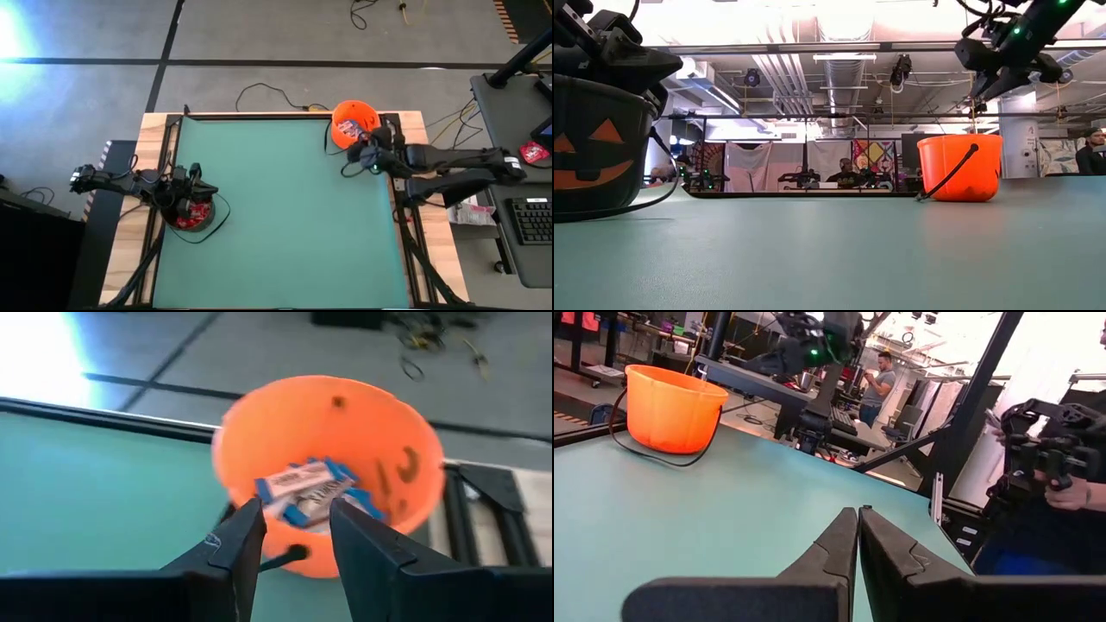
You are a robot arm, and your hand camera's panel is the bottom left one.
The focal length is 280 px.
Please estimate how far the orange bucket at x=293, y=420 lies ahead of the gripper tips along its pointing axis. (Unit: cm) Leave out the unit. 20.0
